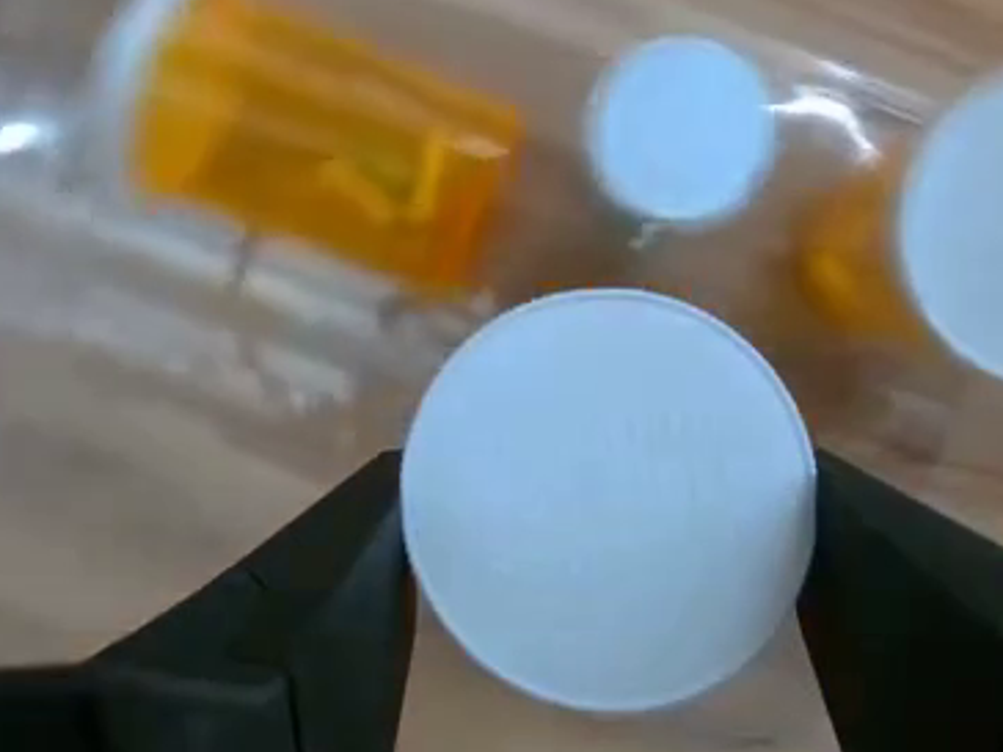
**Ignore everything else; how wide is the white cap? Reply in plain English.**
Approximately 4.3 cm.

